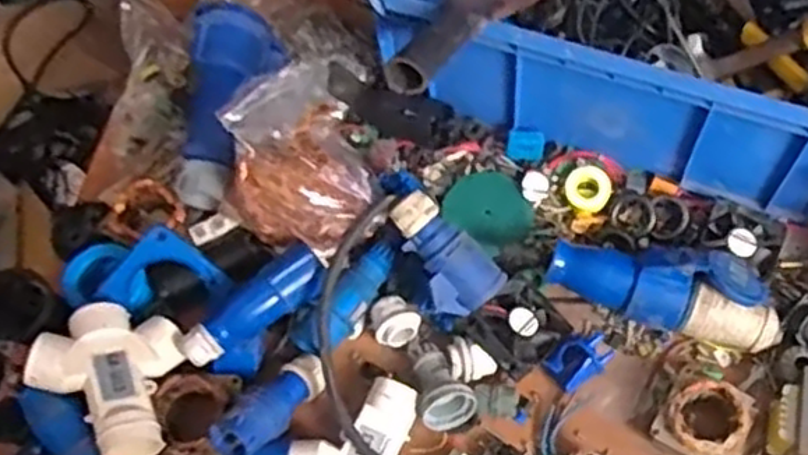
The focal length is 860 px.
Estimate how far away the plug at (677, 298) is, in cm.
83.3
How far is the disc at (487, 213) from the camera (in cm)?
89.3
